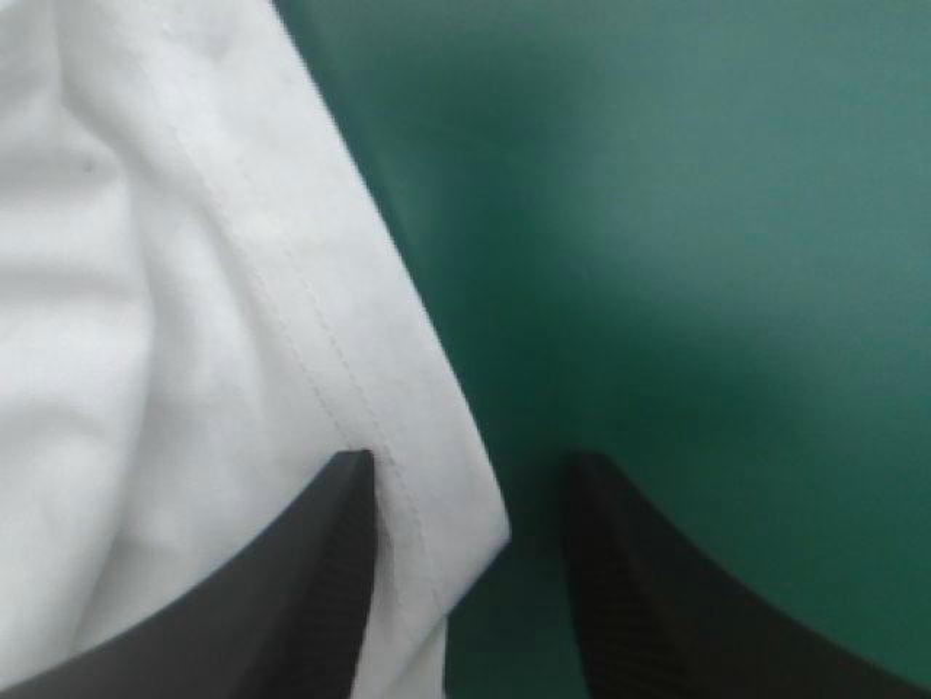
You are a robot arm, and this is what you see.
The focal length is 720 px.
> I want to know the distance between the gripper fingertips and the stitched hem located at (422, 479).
Approximately 1.1 cm
